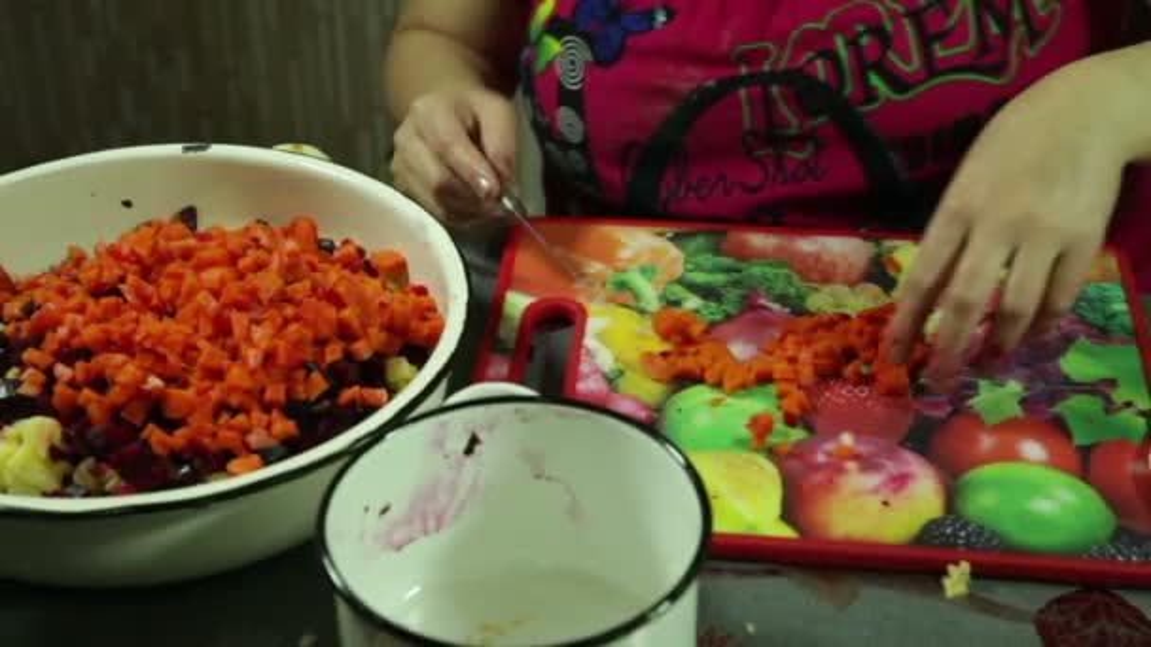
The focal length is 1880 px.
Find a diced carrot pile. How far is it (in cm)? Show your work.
Pixel: (784, 358)
Edges: (640, 358), (924, 358)
Span in pixels = 924 - 640 = 284 px
Physical span ≈ 13.5 cm
Depth = focal length · physical span / span in pixels = 1880 · 13.5 / 284 = 89.4 cm
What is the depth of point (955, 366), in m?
0.879
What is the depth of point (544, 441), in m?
0.704
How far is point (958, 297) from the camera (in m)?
0.846
